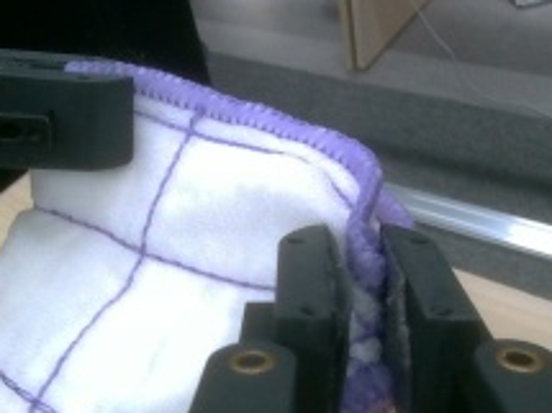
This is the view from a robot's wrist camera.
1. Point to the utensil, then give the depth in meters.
I can't find the utensil in this picture.
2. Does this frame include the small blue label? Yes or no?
No
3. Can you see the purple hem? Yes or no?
Yes
